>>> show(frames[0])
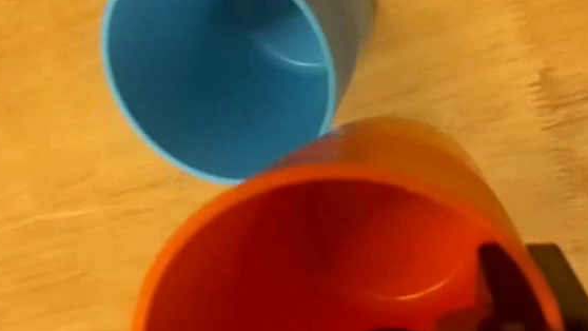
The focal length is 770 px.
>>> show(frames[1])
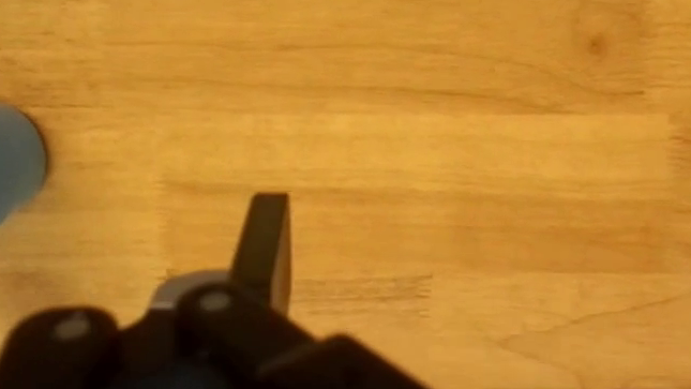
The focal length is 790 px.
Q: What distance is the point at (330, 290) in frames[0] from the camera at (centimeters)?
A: 21.8 cm.
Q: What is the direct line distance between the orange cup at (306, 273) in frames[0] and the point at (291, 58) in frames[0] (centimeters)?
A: 13.3 cm.
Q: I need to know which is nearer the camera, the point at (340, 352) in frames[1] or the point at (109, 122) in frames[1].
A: The point at (340, 352) in frames[1].
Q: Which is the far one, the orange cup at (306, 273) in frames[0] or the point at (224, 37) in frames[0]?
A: The point at (224, 37) in frames[0].
